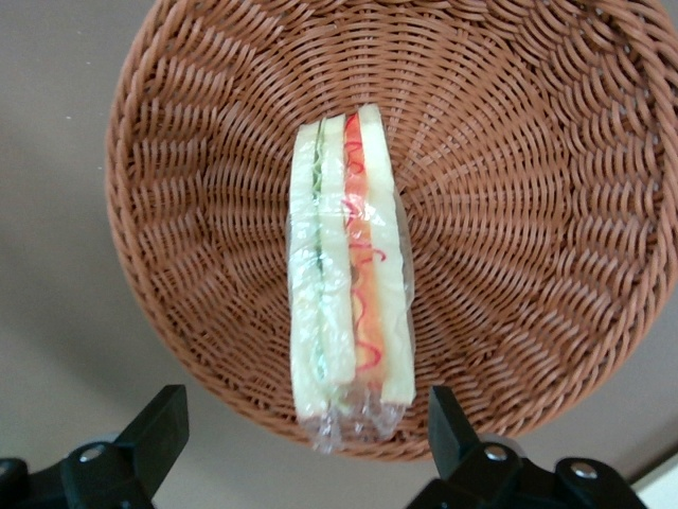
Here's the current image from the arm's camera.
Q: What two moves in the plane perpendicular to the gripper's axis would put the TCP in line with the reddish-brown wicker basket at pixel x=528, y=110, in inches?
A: right: 4.5 in and up: 4.8 in
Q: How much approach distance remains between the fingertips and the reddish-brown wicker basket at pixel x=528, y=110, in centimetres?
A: 7.8 cm
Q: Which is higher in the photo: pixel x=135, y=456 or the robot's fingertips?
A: the robot's fingertips
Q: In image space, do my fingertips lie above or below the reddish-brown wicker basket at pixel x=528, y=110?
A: below
